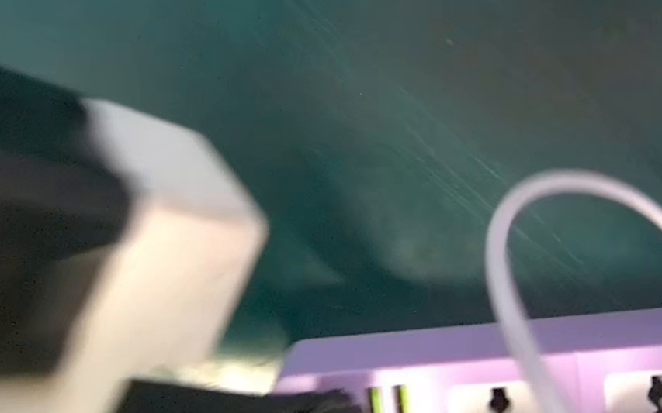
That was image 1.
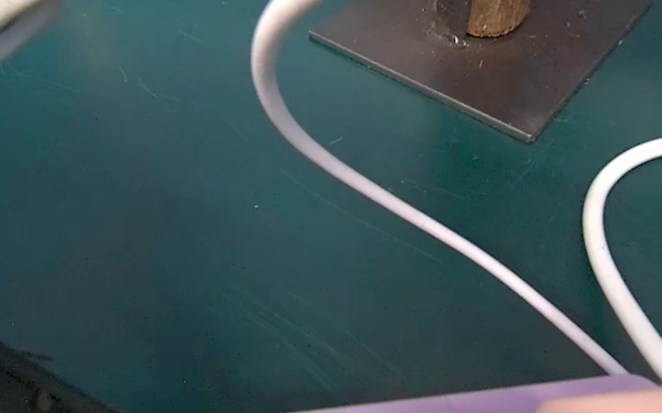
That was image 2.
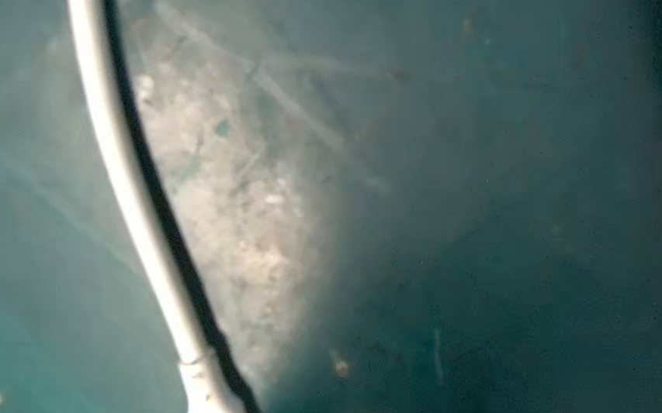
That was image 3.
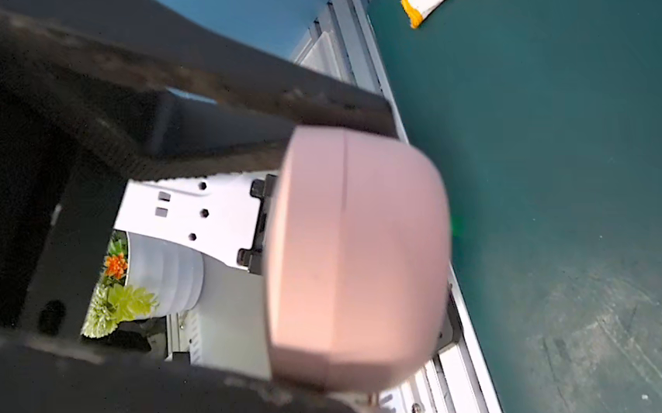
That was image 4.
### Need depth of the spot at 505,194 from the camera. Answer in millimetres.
394 mm

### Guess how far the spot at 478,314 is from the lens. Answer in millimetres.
398 mm

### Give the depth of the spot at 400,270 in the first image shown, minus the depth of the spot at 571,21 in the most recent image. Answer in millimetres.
-171 mm

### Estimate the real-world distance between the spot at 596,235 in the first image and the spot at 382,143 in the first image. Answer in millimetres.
85 mm

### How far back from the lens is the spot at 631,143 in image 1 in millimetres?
183 mm

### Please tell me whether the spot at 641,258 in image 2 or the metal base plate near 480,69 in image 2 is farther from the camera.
the metal base plate near 480,69 in image 2

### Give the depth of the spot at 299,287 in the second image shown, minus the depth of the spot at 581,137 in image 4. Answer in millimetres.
-156 mm

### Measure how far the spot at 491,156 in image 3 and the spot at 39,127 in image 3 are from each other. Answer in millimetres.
78 mm

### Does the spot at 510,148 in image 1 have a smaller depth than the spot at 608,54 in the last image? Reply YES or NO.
YES

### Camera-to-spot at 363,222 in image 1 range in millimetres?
199 mm

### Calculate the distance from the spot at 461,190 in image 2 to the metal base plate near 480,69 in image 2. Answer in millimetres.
76 mm

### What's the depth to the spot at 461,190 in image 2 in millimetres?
217 mm

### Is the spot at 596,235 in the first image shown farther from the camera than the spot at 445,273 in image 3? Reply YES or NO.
YES

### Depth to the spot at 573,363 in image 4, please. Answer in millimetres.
331 mm

